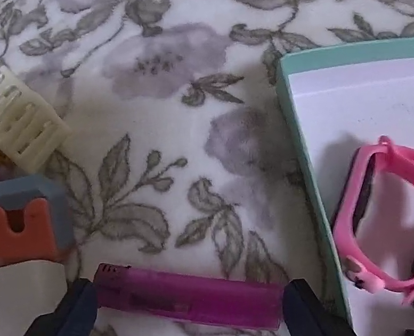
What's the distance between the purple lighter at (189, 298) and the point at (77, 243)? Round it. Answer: ~6 centimetres.
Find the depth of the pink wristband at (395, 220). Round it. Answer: ~13 centimetres.
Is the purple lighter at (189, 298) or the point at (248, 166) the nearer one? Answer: The purple lighter at (189, 298).
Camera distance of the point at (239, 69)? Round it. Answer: ~17 centimetres.
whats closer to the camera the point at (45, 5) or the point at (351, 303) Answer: The point at (351, 303).
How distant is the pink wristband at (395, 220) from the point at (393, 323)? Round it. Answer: ~5 centimetres.
